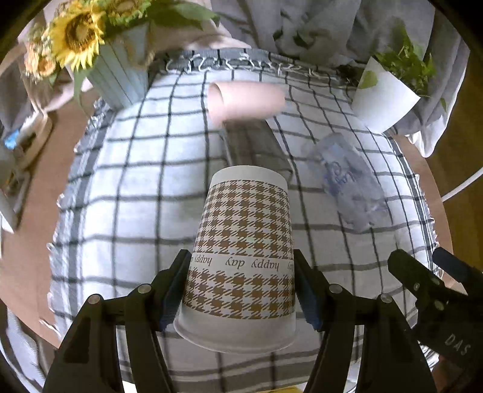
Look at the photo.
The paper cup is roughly 0.053m across.
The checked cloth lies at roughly 0.218m from the camera.
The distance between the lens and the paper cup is 0.079m.
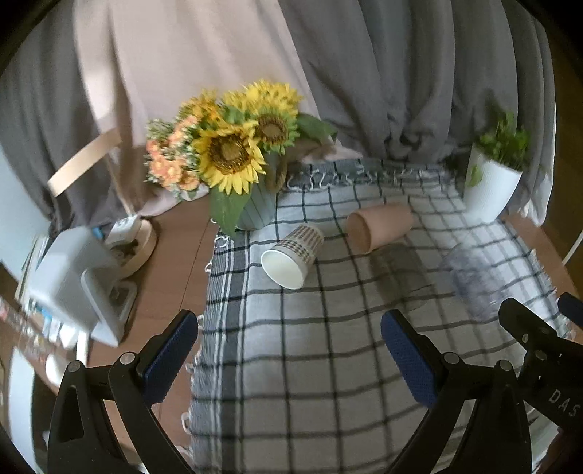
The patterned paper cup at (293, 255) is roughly 0.061m across.
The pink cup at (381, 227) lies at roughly 0.325m from the camera.
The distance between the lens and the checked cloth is 0.259m.
